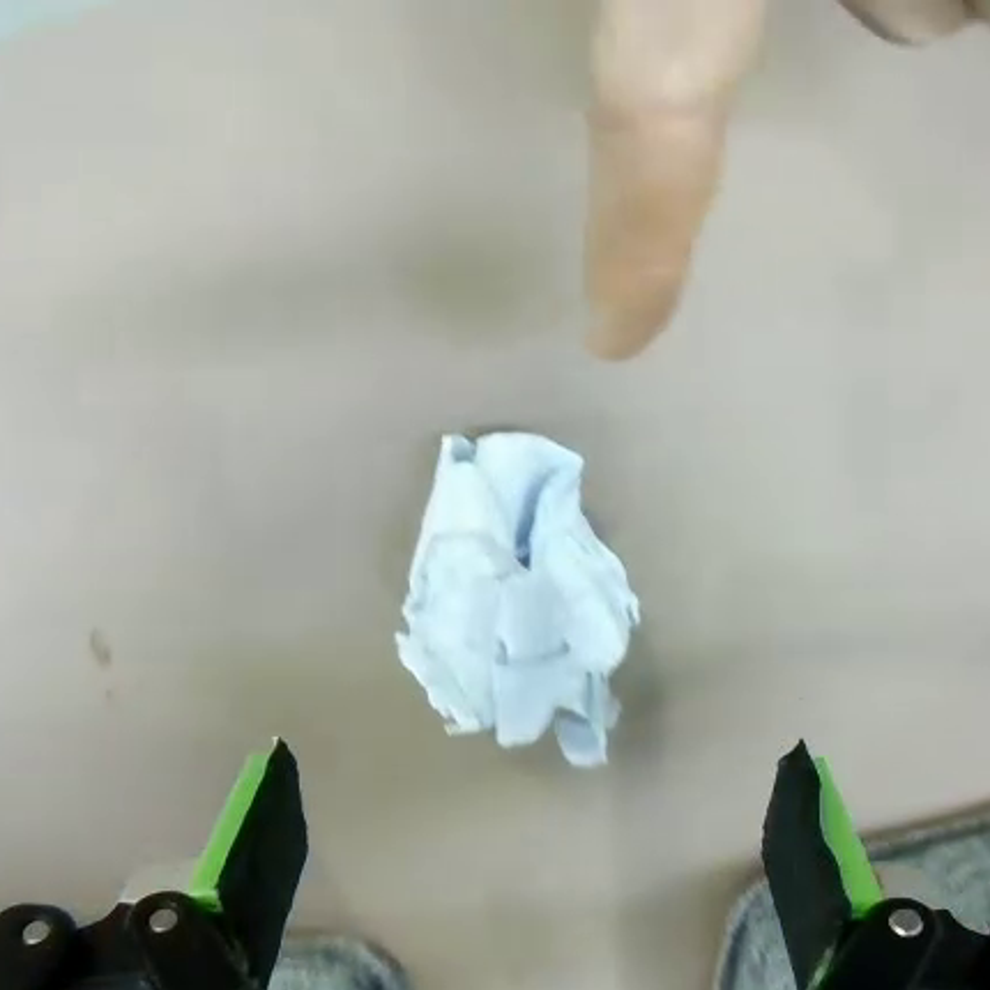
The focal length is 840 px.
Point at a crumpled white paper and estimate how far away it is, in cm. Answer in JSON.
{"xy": [521, 592], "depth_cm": 15.7}
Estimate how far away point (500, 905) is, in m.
0.218
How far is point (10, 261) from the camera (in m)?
0.182
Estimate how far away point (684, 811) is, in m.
0.215
